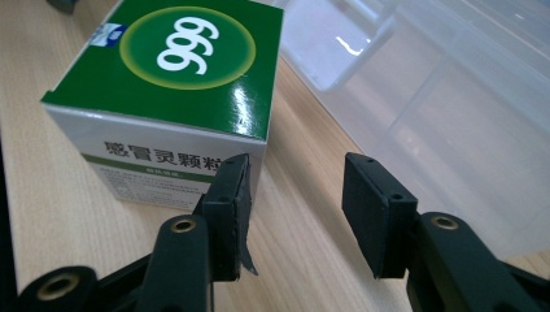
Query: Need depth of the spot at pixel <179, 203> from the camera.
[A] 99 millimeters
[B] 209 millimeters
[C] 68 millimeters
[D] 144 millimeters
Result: D
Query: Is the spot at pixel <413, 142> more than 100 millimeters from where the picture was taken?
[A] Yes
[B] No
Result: A
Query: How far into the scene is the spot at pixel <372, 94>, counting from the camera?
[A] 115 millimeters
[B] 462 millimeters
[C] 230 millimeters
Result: C
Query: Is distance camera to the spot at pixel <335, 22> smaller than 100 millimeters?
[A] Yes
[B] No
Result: B
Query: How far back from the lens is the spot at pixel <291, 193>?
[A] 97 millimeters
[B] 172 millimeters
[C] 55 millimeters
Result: B
